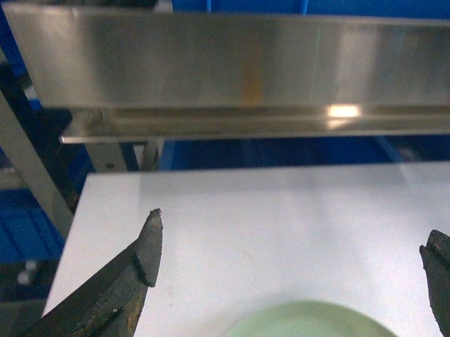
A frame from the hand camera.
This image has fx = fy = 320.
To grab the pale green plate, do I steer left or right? right
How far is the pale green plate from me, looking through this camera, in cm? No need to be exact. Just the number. 25
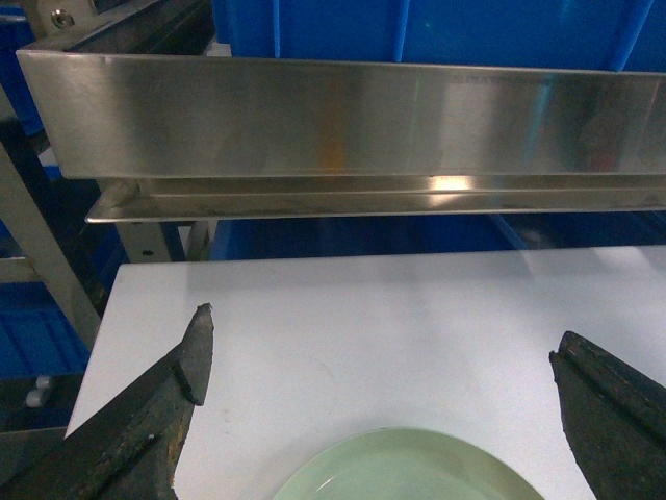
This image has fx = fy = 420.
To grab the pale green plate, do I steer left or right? right
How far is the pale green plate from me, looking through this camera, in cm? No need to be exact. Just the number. 25
